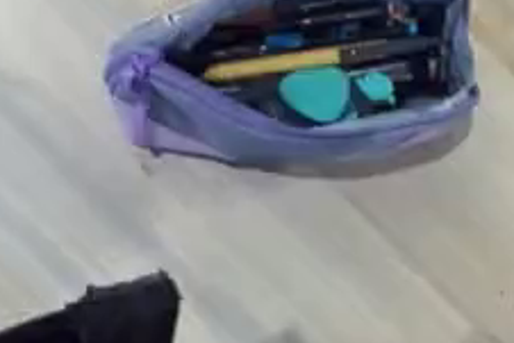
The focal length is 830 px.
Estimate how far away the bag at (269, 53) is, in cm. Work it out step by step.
True span ≈ 20.5 cm
Opposite edges: (107, 70), (466, 34)
Apparent span = sqrt((466 - 107)^2 + (70 - 34)^2) = 361 px
Depth = focal length * true span / apparent span = 830 * 20.5 / 361 = 47.1 cm
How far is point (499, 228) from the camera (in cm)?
54.0
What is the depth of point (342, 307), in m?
0.53
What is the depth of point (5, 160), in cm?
51.0
